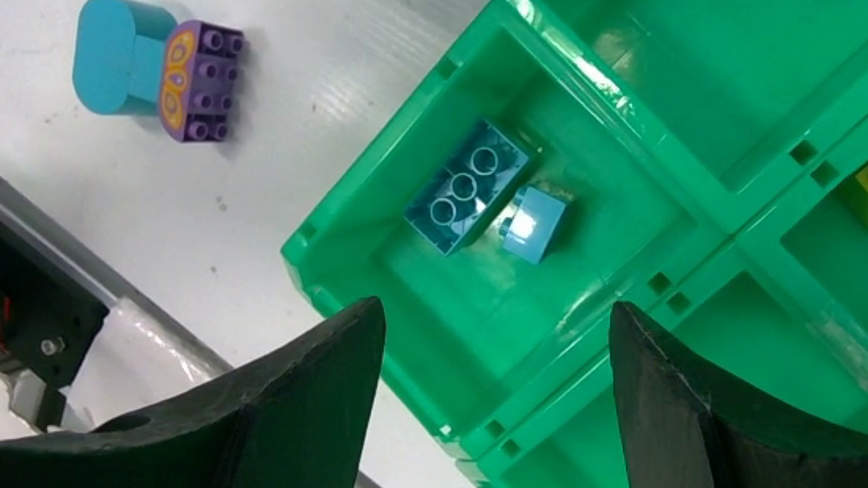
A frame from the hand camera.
[request] If the blue lego located at 456,202 and the purple brick located at 197,103 swapped places, on which side of the purple brick located at 197,103 would the blue lego located at 456,202 then be in the image, right or left?
[reply] left
[request] Packing a shelf left to right in the order shown in the photo, does the purple brick located at 197,103 go in before or after the blue lego located at 456,202?
[reply] before
[request] If the photo were flipped horizontally, which side would the bright green moulded plastic tray located at 694,79 be on, left or right?
[reply] left
